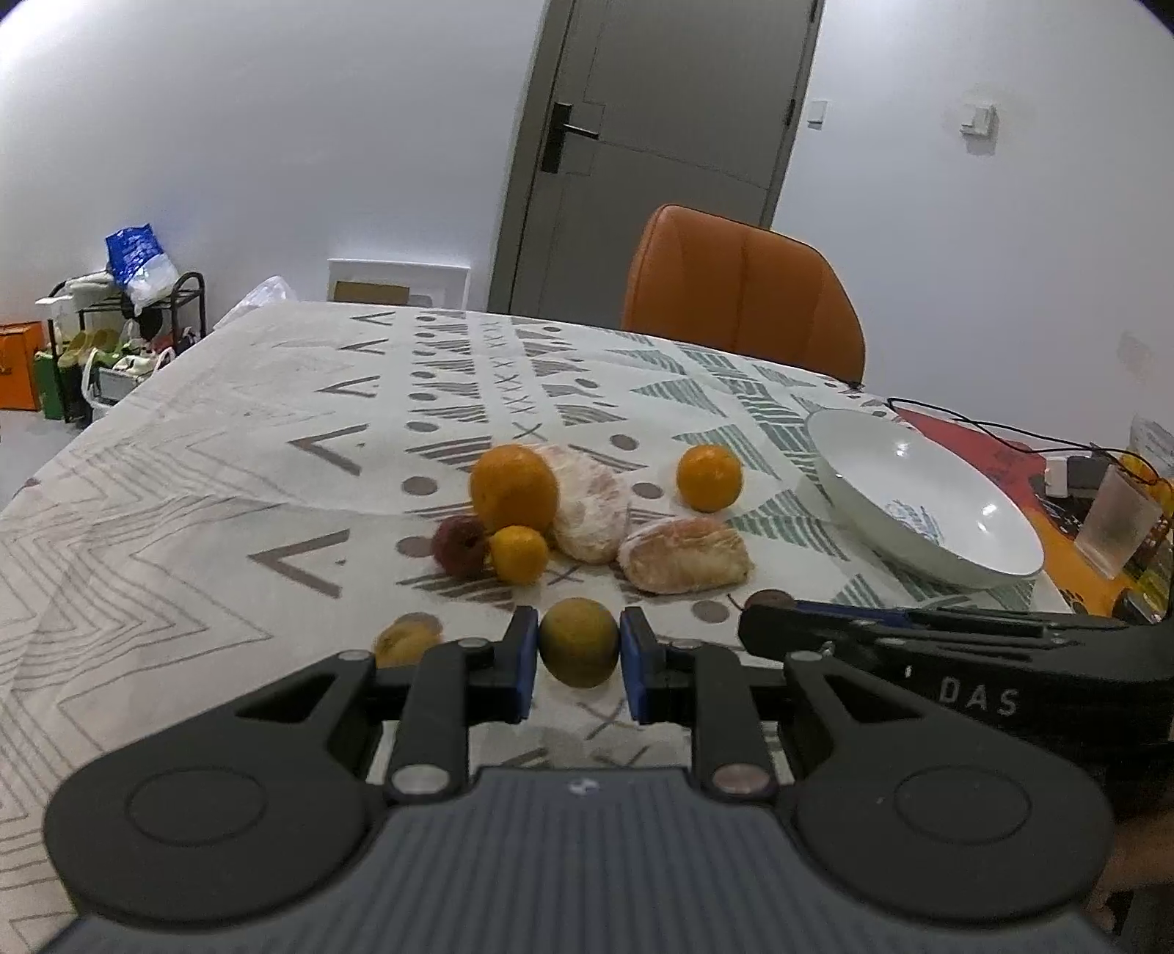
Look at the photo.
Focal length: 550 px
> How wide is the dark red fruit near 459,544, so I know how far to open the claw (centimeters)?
Approx. 2.4 centimeters.
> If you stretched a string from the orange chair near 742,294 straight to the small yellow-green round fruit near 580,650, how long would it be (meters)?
Approx. 0.859 meters.
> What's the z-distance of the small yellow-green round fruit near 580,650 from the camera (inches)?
Approx. 5.2 inches.
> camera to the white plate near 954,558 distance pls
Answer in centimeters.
Approx. 25.0 centimeters.
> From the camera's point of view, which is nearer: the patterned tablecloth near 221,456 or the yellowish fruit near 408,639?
The yellowish fruit.
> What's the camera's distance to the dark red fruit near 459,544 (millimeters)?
Approx. 216 millimeters.
